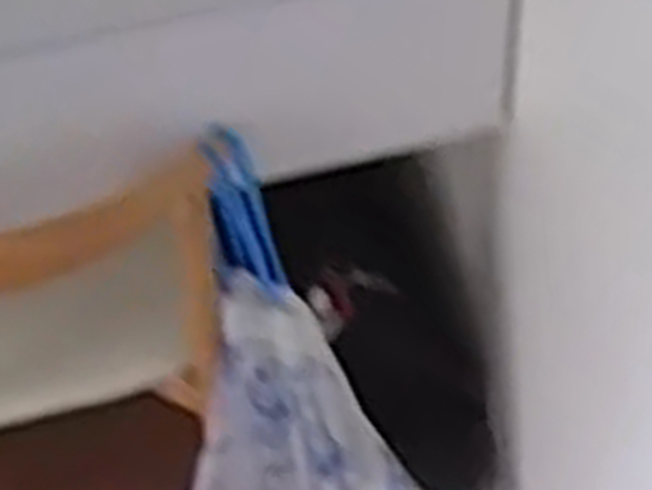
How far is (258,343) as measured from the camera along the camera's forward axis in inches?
50.25

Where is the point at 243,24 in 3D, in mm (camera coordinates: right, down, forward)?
(-68, -182, 1200)

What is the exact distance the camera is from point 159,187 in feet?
3.734

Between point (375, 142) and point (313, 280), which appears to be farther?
point (313, 280)

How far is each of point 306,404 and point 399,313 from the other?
0.253m

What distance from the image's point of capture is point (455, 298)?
1.555m

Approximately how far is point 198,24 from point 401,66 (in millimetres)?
178

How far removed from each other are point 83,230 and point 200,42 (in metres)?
0.204

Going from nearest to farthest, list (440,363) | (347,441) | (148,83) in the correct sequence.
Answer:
(148,83)
(347,441)
(440,363)

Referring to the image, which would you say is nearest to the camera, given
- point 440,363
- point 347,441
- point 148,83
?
point 148,83

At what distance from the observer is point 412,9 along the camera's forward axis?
1.221 metres

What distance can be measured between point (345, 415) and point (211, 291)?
0.187 meters

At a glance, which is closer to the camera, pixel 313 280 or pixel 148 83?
pixel 148 83

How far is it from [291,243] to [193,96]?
0.892 ft

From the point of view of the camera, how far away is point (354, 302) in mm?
1511

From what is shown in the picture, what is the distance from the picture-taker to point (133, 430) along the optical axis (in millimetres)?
1354

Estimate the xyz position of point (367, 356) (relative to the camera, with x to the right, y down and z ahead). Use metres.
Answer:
(0.044, 0.119, 1.549)

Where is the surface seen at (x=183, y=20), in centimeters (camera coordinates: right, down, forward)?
(-11.7, -18.4, 118.6)

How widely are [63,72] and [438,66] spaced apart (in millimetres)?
317

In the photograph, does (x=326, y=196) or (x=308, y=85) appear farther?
(x=326, y=196)

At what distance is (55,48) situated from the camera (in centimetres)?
114.0

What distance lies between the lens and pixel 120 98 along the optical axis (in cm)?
119.0

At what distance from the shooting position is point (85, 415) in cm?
132.3
